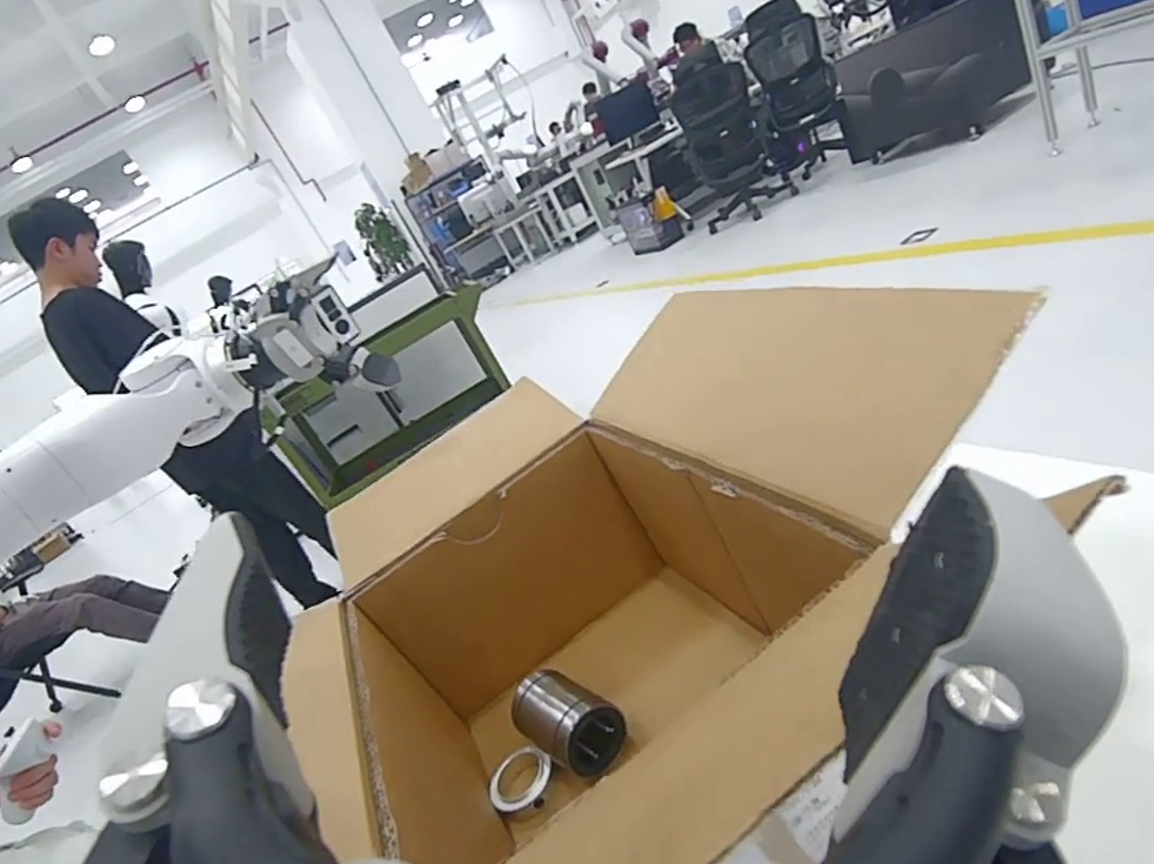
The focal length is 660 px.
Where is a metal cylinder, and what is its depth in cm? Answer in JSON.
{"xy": [559, 715], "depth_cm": 43.1}
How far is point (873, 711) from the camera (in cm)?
8.5
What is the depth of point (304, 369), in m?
0.679
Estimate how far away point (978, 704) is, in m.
0.071
